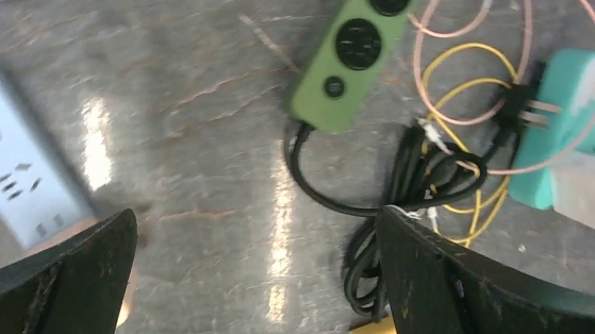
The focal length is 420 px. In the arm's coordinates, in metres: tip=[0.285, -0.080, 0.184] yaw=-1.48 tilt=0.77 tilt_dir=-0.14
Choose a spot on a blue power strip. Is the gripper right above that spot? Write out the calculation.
Blue power strip: at (567, 86)
Where the gripper would land: (209, 156)
Gap right in the image ≈ 0.285 m
Gap up in the image ≈ 0.051 m
Image right, in the arm's axes = (cos(yaw), sin(yaw)) = (cos(-1.48), sin(-1.48)) = (0.091, -0.996)
Image up, in the arm's axes = (-sin(yaw), cos(yaw)) = (0.996, 0.091)
Move = gap right × image right + gap up × image up = 0.285 × (0.091, -0.996) + 0.051 × (0.996, 0.091) = (0.077, -0.279) m
New position = tip + move = (0.285, -0.080) + (0.077, -0.279) = (0.362, -0.359) m
Distance to move = √(0.077² + (-0.279)²) = 0.289 m
Lined up (within 0.02 m)? 0.289 ≥ 0.02, so no
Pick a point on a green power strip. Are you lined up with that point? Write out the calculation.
Green power strip: at (368, 24)
Where the gripper would land: (209, 156)
Gap right in the image ≈ 0.113 m
Gap up in the image ≈ 0.095 m
Image right, in the arm's axes = (cos(yaw), sin(yaw)) = (cos(-1.48), sin(-1.48)) = (0.091, -0.996)
Image up, in the arm's axes = (-sin(yaw), cos(yaw)) = (0.996, 0.091)
Move = gap right × image right + gap up × image up = 0.113 × (0.091, -0.996) + 0.095 × (0.996, 0.091) = (0.105, -0.104) m
New position = tip + move = (0.285, -0.080) + (0.105, -0.104) = (0.390, -0.184) m
Distance to move = √(0.105² + (-0.104)²) = 0.148 m
Lined up (within 0.02 m)? 0.148 ≥ 0.02, so no
